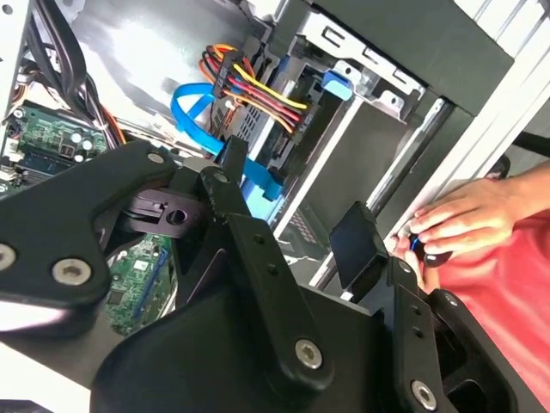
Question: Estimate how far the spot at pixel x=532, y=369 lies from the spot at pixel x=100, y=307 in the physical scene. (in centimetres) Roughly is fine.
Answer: 59 centimetres or so.

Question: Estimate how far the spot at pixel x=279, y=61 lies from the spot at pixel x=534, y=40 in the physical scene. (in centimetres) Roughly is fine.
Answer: 36 centimetres or so.

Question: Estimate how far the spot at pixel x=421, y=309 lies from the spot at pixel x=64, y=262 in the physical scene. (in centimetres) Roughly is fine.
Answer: 9 centimetres or so.

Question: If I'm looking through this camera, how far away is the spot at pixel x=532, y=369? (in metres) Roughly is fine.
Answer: It's about 0.46 metres away.

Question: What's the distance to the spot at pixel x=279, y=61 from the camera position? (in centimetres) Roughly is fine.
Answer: Close to 22 centimetres.

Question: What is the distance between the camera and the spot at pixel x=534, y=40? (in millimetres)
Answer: 391 millimetres.

